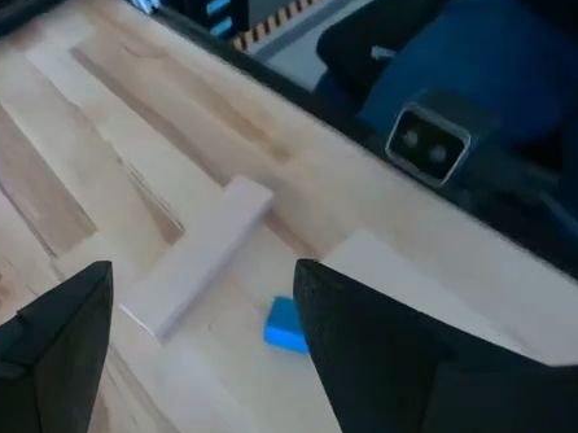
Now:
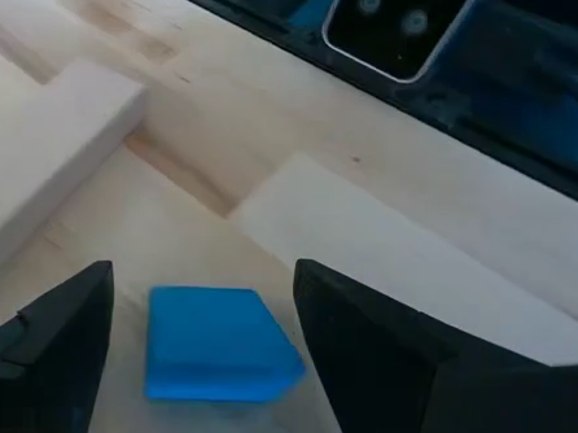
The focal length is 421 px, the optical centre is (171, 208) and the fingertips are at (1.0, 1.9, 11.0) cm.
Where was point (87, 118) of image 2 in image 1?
[244, 214]
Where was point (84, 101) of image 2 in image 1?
[243, 203]
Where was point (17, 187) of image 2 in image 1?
[215, 252]
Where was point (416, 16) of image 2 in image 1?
[440, 149]
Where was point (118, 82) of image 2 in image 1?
[260, 191]
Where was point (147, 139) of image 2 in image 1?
[274, 218]
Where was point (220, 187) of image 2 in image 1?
[313, 249]
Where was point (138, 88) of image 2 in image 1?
[270, 195]
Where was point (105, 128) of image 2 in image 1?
[254, 218]
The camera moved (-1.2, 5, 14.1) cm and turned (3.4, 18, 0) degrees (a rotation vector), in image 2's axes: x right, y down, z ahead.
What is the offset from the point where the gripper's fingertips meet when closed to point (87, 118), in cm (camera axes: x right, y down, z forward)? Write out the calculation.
In image 1: (244, 214)
Lens distortion: small
Corrected for the turn = (244, 214) rotated by (-3.4, -18, 0) degrees = (111, 239)
Parallax in y = 239 − 118 = 121 px
Pixels from centre = 239 − 208 = 31 px
Depth = (focal length × move down − pixels from centre × move ahead) / parallax = (421 × 5 − 31 × 14.1) / 121 = (2105 − 437.1) / 121 = 1667.9 / 121 = 13.8 cm
Right of the camera = (x − centre x) × depth / focal length = (87 − 171) × 13.8 / 421 = -2.8 cm
Down from the camera = (y − centre y) × depth / focal length = (118 − 208) × 13.8 / 421 = -3.0 cm
Offset = (right, down, depth) − fingertips = (-2.8, -3.0, 13.8) − (1.0, 1.9, 11.0) = (-3.8, -4.9, 2.8) cm
Would closing now pinch that exact spot? no
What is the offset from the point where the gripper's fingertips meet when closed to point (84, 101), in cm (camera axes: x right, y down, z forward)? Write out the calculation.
In image 1: (243, 203)
Lens distortion: small
Corrected for the turn = (243, 203) rotated by (-3.4, -18, 0) degrees = (110, 228)
Parallax in y = 228 − 101 = 127 px
Pixels from centre = 228 − 208 = 20 px
Depth = (focal length × move down − pixels from centre × move ahead) / parallax = (421 × 5 − 20 × 14.1) / 127 = (2105 − 282) / 127 = 1823 / 127 = 14.4 cm
Right of the camera = (x − centre x) × depth / focal length = (84 − 171) × 14.4 / 421 = -3.0 cm
Down from the camera = (y − centre y) × depth / focal length = (101 − 208) × 14.4 / 421 = -3.7 cm
Offset = (right, down, depth) − fingertips = (-3.0, -3.7, 14.4) − (1.0, 1.9, 11.0) = (-4.0, -5.6, 3.4) cm
Would closing now pinch that exact spot? no
